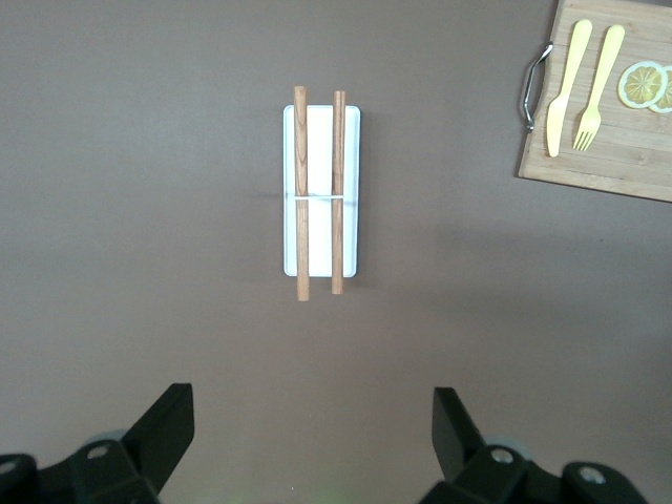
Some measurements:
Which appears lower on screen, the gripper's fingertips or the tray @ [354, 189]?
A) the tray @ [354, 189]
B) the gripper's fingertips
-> B
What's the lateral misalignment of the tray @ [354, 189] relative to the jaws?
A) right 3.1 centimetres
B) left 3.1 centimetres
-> A
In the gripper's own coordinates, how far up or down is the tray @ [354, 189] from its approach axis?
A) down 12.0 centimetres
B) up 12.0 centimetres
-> B
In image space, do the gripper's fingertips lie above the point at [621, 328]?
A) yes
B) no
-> B
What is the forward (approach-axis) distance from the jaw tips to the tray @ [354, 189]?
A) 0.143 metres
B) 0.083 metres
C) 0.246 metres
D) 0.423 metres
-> D
